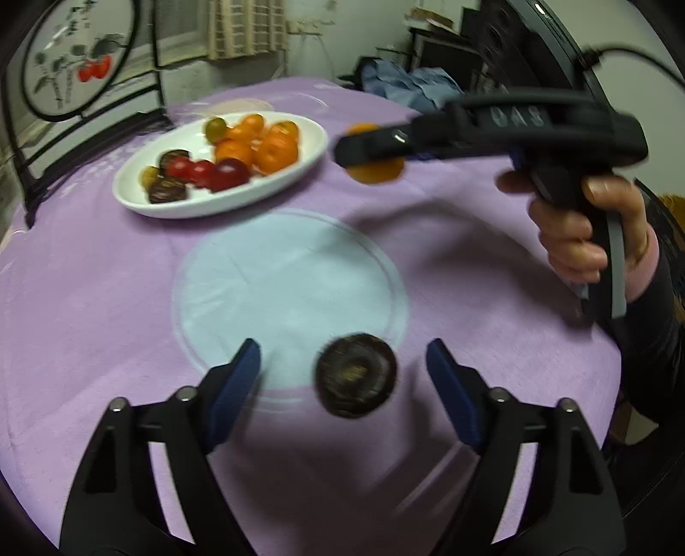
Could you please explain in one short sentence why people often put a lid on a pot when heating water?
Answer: A lid keeps the heat in, so the water boils faster.
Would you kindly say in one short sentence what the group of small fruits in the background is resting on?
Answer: The fruits are resting on a white oval plate.
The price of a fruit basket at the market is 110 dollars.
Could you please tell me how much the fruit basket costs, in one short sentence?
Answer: The fruit basket costs 110 dollars.
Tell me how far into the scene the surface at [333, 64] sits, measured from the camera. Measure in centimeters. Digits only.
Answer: 109.8
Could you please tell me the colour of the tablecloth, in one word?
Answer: Purple
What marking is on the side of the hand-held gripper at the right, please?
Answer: White lettering
